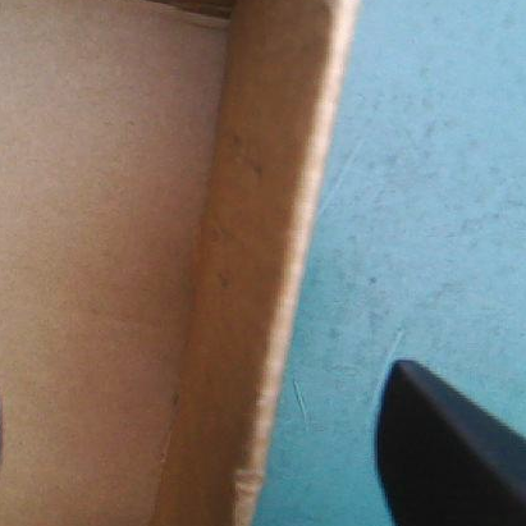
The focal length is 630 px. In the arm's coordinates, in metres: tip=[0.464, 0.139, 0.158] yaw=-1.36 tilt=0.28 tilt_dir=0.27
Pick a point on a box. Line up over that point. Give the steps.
Box: pixel (45, 179)
Going straight down, the gripper lands at: (187, 326)
Offset right in the picture ≈ -0.043 m
Offset up in the picture ≈ 0.043 m
Picture right, in the arm's axes = (cos(yaw), sin(yaw)) = (cos(-1.36), sin(-1.36)) = (0.209, -0.978)
Picture up, in the arm's axes = (-sin(yaw), cos(yaw)) = (0.978, 0.209)
Move = offset right × picture right + offset up × picture up = -0.043 × (0.209, -0.978) + 0.043 × (0.978, 0.209) = (0.033, 0.051) m
Goal = tip + move = (0.464, 0.139) + (0.033, 0.051) = (0.497, 0.190) m
Distance to move = √(0.033² + 0.051²) = 0.061 m
Lined up to begin with (within 0.02 m)? 0.061 ≥ 0.02, so no
